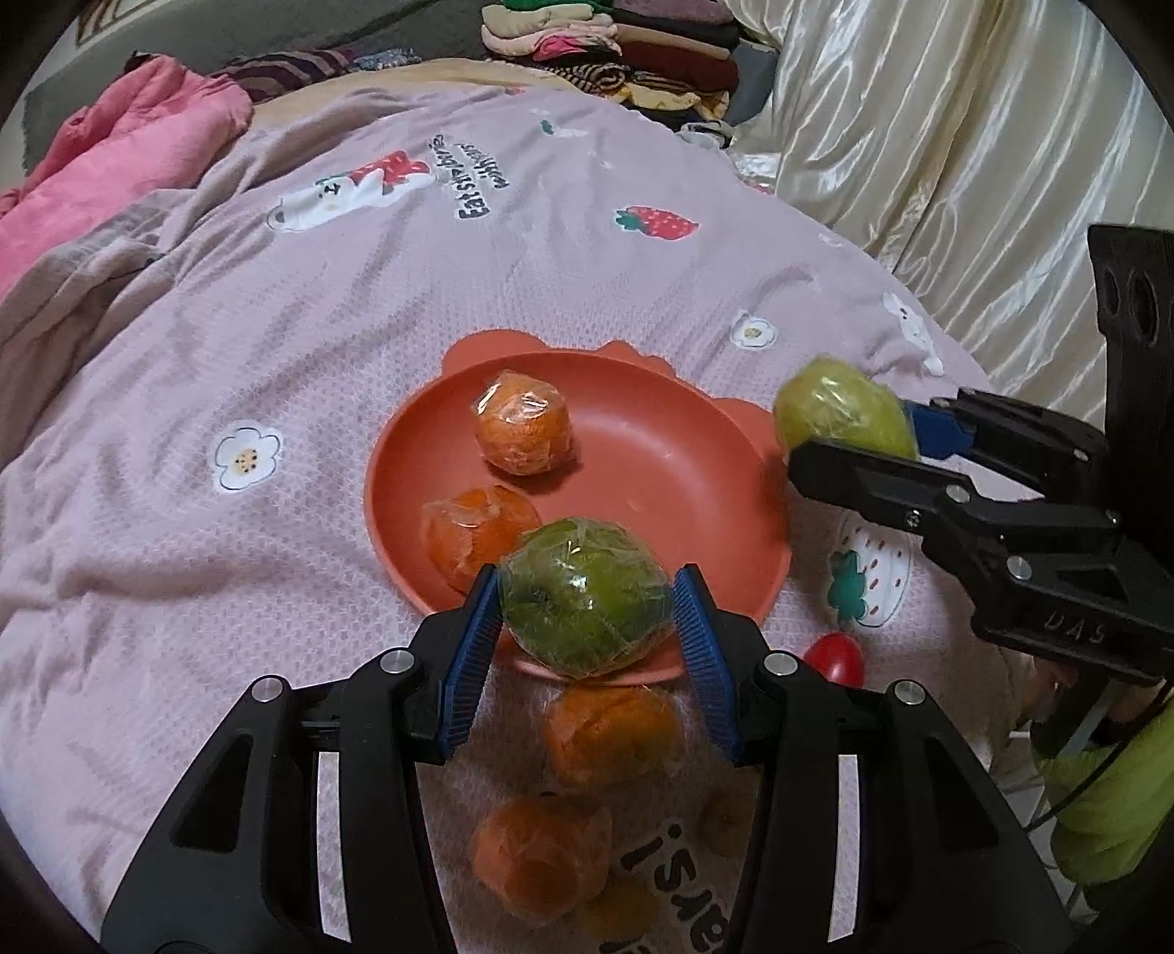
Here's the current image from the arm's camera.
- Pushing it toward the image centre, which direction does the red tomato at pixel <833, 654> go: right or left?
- left
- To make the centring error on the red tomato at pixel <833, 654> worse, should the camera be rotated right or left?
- left
